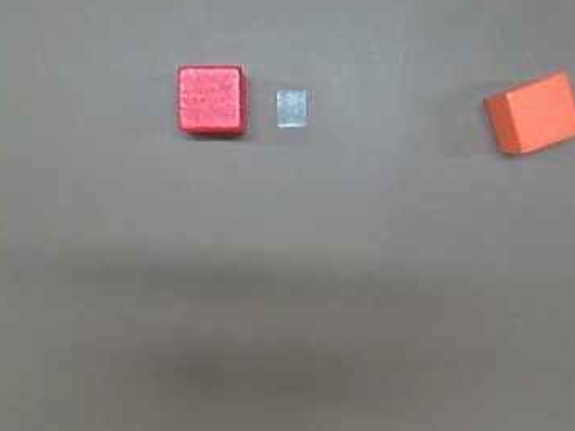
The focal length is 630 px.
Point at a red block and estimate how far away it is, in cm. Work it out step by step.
Position in the image: (211, 90)
Endpoints: (211, 66), (211, 134)
Apparent size = 134 - 66 = 68 px
Physical size ≈ 5.2 cm
Distance = focal length × physical size / apparent size = 630 × 5.2 / 68 = 48.2 cm
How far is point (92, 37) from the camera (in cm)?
51.6
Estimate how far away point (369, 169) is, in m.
0.53
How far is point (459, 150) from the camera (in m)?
0.53
